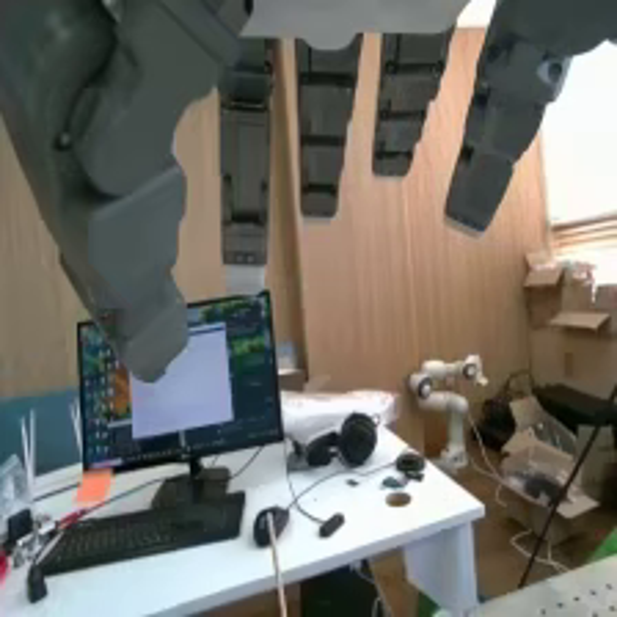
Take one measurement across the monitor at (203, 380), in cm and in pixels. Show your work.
Physical size ≈ 54.4 cm
Edges: (80, 396), (277, 371)
Size in the image = √((277 - 80)² + (396 - 371)²) = 199 px
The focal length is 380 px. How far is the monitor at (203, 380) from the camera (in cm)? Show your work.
Distance = focal length × physical size / size in the image = 380 × 54.4 / 199 = 103.9 cm
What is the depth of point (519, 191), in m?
3.13
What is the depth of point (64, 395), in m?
2.29
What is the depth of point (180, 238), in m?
2.67
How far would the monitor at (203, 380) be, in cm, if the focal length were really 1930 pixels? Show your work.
Distance = focal length × physical size / size in the image = 1930 × 54.4 / 199 = 527.6 cm
